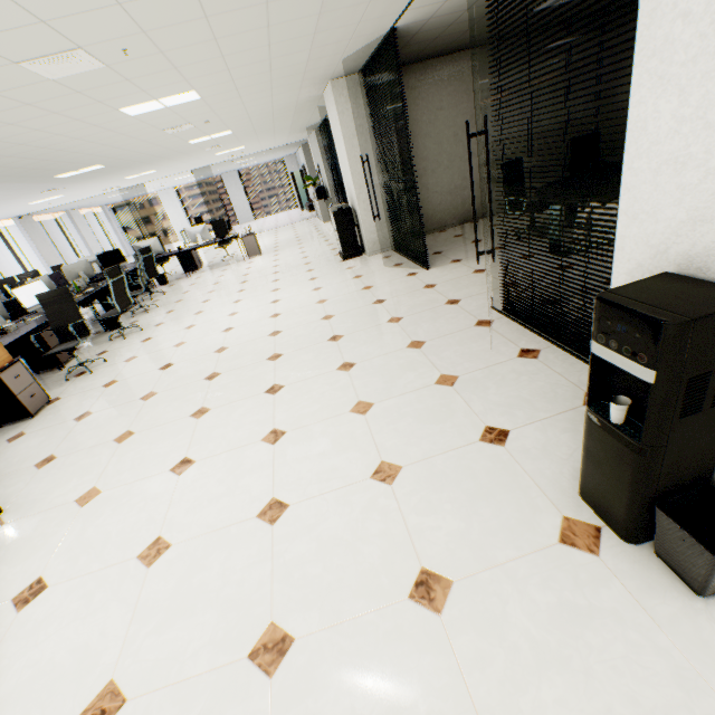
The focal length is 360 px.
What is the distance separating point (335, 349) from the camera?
4.02m

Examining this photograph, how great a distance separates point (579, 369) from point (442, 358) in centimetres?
108

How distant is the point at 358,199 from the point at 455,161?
2.27 metres

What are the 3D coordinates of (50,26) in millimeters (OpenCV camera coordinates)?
(-2067, -2233, 2410)

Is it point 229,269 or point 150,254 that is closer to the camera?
point 150,254

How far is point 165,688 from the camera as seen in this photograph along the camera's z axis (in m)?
1.54

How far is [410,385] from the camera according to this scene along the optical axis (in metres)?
3.05

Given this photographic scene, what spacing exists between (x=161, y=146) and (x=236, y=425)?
25.1 ft

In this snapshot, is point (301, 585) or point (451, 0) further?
point (451, 0)

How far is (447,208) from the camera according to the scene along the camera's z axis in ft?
25.4

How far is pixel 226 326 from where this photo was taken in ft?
18.5

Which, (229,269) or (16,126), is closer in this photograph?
(16,126)

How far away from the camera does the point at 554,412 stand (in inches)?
94.1

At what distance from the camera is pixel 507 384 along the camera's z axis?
276cm

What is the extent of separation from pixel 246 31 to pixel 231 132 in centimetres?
587

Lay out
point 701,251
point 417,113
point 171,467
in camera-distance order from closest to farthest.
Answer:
1. point 701,251
2. point 171,467
3. point 417,113

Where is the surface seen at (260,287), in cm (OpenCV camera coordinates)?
(-197, -143, 730)

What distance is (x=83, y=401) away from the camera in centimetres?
443

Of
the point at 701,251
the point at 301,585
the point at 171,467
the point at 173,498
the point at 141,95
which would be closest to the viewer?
the point at 701,251

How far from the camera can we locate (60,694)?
1.62m

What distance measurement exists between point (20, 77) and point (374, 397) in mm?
4009

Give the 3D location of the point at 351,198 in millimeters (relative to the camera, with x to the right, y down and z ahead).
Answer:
(-126, -3274, 7352)

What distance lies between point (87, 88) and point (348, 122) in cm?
402
